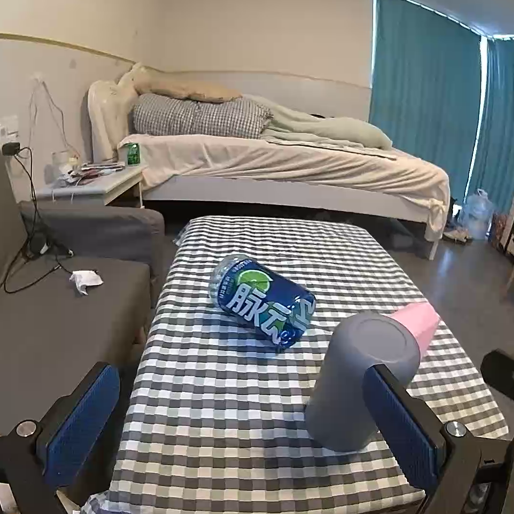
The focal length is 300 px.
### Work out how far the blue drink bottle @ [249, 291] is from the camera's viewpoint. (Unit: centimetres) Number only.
31.0

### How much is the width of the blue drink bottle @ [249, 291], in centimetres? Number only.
6.1

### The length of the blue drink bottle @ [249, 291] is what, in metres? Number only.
0.122

